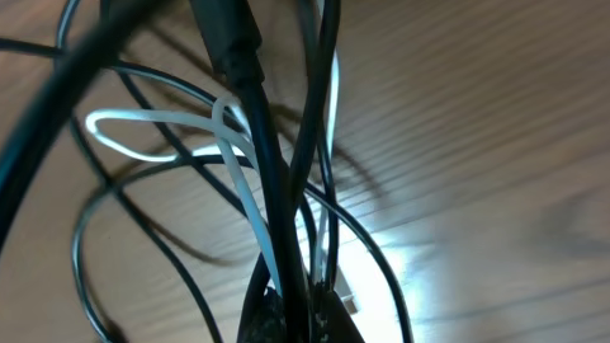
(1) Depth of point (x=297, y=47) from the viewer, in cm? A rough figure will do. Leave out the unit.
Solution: 19
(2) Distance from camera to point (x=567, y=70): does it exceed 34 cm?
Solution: No
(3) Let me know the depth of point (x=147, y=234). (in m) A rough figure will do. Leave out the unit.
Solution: 0.23
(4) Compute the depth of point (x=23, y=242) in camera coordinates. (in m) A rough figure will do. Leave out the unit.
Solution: 0.23
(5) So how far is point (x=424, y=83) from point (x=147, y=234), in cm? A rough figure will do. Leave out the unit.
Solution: 17
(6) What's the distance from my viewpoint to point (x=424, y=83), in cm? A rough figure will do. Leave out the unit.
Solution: 20
